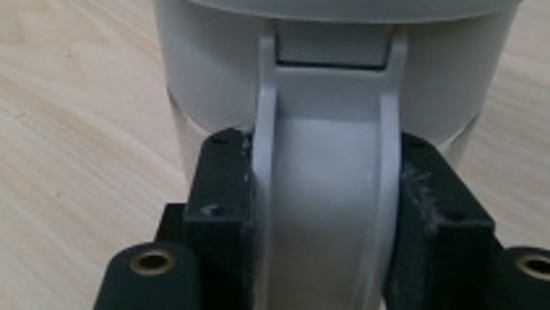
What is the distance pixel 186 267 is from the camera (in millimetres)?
68

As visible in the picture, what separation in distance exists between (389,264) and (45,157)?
0.15 m

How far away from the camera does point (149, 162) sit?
197mm

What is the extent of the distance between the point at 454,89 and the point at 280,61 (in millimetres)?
33

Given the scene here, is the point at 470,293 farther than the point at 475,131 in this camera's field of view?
No

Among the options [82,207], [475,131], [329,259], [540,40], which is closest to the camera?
[329,259]

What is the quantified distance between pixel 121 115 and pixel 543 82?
0.536 feet

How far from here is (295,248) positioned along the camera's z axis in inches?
3.48

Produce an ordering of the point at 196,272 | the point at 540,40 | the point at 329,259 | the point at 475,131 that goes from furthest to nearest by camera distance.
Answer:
the point at 540,40, the point at 475,131, the point at 329,259, the point at 196,272

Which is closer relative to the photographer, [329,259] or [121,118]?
[329,259]

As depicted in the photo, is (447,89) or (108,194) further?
(108,194)

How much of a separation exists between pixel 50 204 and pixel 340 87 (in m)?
0.13

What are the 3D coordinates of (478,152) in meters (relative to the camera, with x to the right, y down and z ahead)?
(0.071, -0.001, 0.201)

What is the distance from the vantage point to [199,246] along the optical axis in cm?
7.2

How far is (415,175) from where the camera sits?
0.08m

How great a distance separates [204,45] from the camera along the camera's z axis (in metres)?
0.09

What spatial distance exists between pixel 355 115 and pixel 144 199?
0.379 ft

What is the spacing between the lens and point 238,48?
90 mm

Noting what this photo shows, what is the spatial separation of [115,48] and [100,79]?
18 mm

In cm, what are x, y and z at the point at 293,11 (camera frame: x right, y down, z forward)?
(0.2, -1.9, 7.5)

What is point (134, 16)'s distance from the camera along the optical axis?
24.4 cm

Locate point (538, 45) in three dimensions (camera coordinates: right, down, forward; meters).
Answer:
(0.109, -0.045, 0.236)

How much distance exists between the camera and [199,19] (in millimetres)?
88
